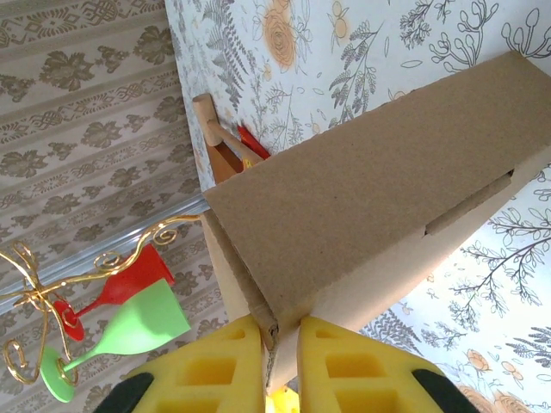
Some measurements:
**Which of the two, the surface at (409, 108) or the surface at (434, 289), is further from the camera?
A: the surface at (409, 108)
B: the surface at (434, 289)**
B: the surface at (434, 289)

**Which of the two, the surface at (526, 224) or the surface at (426, 371), is further from the camera?
A: the surface at (426, 371)
B: the surface at (526, 224)**
B: the surface at (526, 224)

**Which of the two, the surface at (430, 240) or the surface at (272, 235), is further from the camera?
A: the surface at (430, 240)
B: the surface at (272, 235)**
A: the surface at (430, 240)

